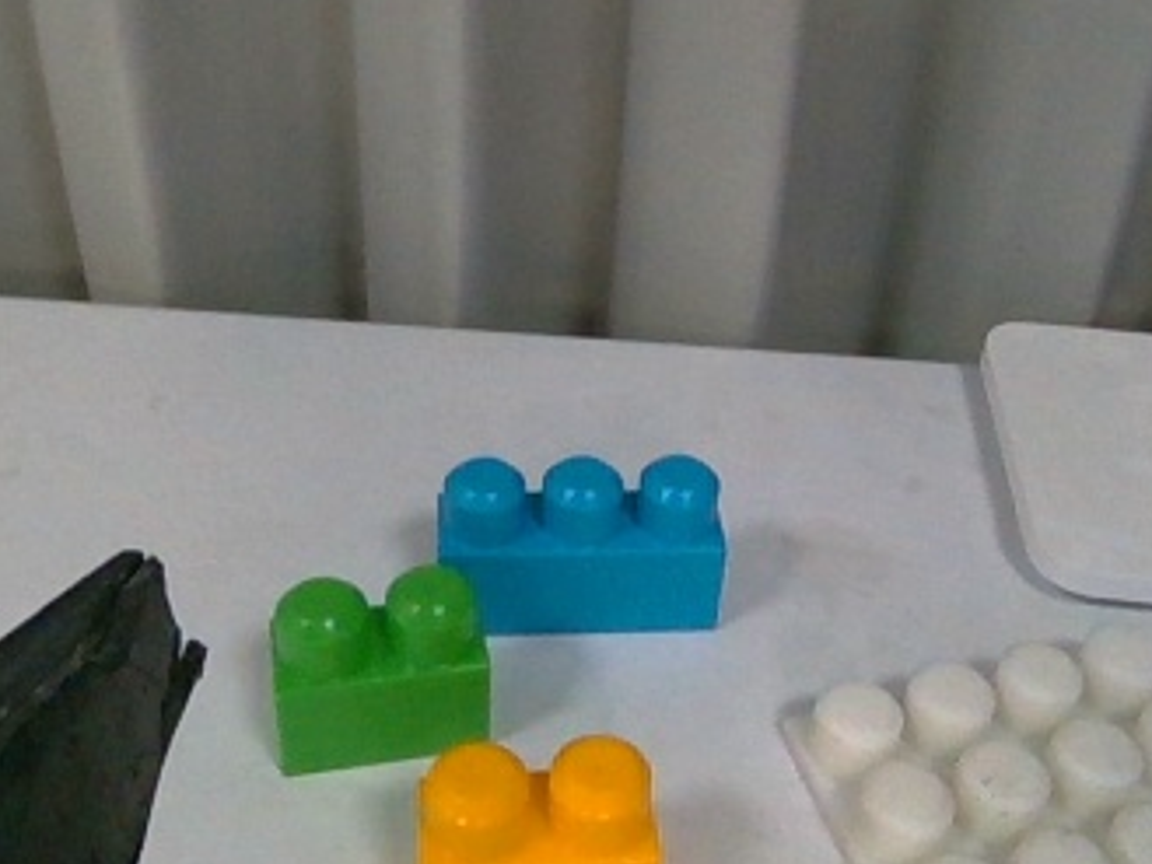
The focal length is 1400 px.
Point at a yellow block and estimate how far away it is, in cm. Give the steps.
Pixel: (526, 858)
Edge pixels: (419, 852), (657, 837)
Apparent size = √((657 - 419)² + (852 - 837)²) = 238 px
Physical size ≈ 6.3 cm
Depth = focal length · physical size / apparent size = 1400 · 6.3 / 238 = 37.1 cm
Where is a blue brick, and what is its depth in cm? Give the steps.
Pixel: (576, 554)
Edge pixels: (439, 543), (726, 543)
Apparent size = 726 - 439 = 287 px
Physical size ≈ 9.7 cm
Depth = focal length · physical size / apparent size = 1400 · 9.7 / 287 = 47.3 cm
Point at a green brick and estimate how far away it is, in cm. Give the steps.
Pixel: (379, 683)
Edge pixels: (274, 679), (486, 658)
Apparent size = √((486 - 274)² + (679 - 658)²) = 213 px
Physical size ≈ 6.3 cm
Depth = focal length · physical size / apparent size = 1400 · 6.3 / 213 = 41.4 cm
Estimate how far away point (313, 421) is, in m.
0.596
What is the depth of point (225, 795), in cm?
42.5
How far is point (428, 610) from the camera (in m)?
0.417
